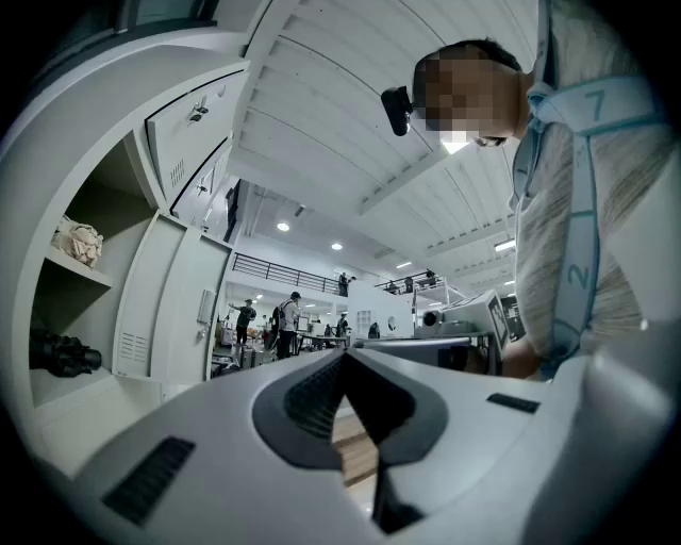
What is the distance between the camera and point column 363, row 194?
1955 millimeters

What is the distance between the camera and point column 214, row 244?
401 millimeters

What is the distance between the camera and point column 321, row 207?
2053 millimeters

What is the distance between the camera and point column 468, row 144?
1009 millimeters

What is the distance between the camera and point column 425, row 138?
1181 millimeters

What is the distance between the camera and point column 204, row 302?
355 millimeters

